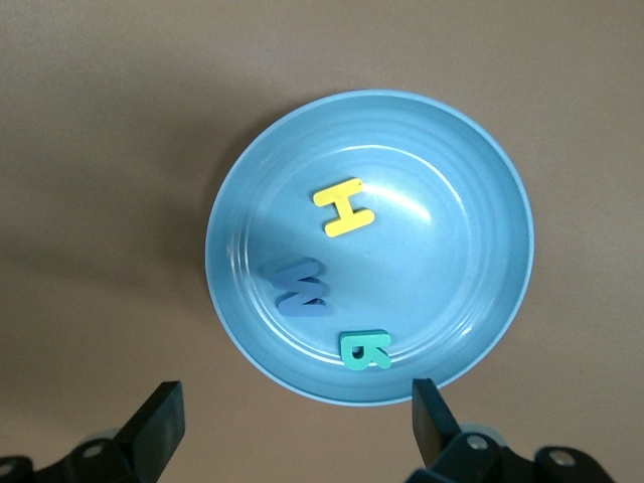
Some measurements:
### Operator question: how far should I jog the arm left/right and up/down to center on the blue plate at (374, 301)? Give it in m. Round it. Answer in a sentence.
Lining the jaws up with the blue plate requires a translation of 0.05m to the right and 0.01m up.

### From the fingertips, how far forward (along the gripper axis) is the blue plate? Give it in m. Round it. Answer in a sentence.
Along the gripper's pointing direction, the blue plate lies ahead of the fingertips by 0.10m.

